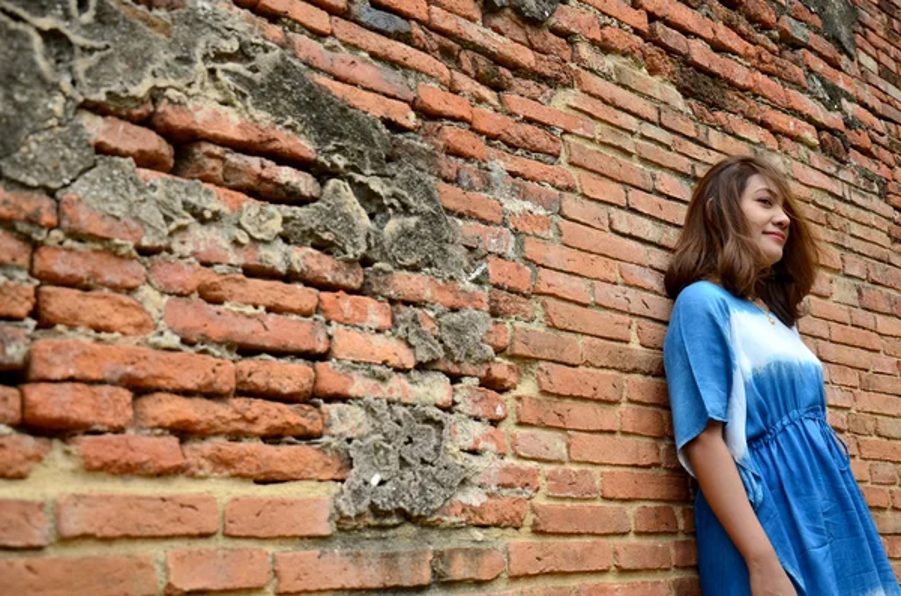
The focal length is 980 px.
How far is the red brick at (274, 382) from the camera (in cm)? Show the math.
Edges: (236, 375), (313, 384)
True span ≈ 16.0 cm
Span in pixels = √((313 - 236)² + (384 - 375)²) = 78 px
Depth = focal length · true span / span in pixels = 980 · 16.0 / 78 = 201.0 cm
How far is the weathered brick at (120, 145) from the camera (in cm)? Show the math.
Edges: (83, 124), (174, 156)
True span ≈ 18.8 cm
Span in pixels = √((174 - 83)² + (156 - 124)²) = 96 px
Depth = focal length · true span / span in pixels = 980 · 18.8 / 96 = 191.9 cm
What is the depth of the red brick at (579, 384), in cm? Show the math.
Edges: (536, 377), (623, 389)
True span ≈ 23.2 cm
Span in pixels = √((623 - 536)² + (389 - 377)²) = 88 px
Depth = focal length · true span / span in pixels = 980 · 23.2 / 88 = 258.4 cm
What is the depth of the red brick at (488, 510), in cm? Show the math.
Edges: (441, 511), (527, 511)
True span ≈ 20.2 cm
Span in pixels = 527 - 441 = 86 px
Depth = focal length · true span / span in pixels = 980 · 20.2 / 86 = 230.2 cm
